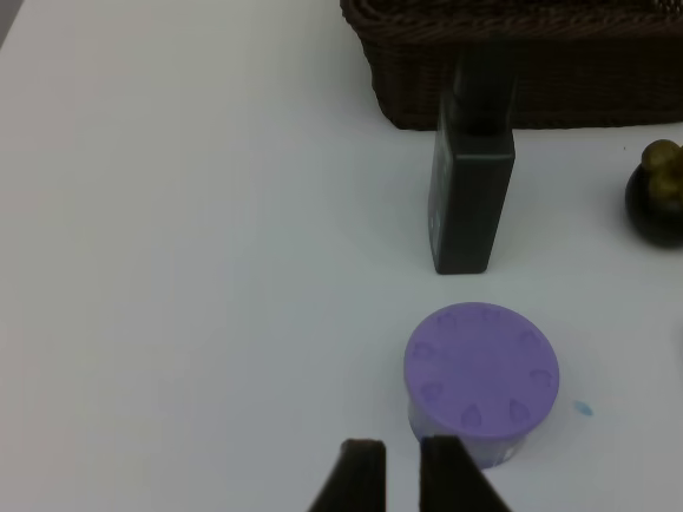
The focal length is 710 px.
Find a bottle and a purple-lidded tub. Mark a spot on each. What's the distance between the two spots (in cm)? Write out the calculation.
Bottle: pixel (473, 165), depth: about 37.0 cm
Purple-lidded tub: pixel (480, 366), depth: about 35.1 cm
Difference across the image: about 10.2 cm
Depth difference = 37.0 - 35.1 = 1.9 cm
Distance = sqrt(difference across the image^2 + depth difference^2) = sqrt(10.2^2 + 1.9^2) = 10.4 cm
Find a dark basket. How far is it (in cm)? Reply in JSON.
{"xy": [602, 61], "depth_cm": 46.3}
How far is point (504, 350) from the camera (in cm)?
35.6
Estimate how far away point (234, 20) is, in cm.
60.0
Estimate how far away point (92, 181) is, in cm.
48.8
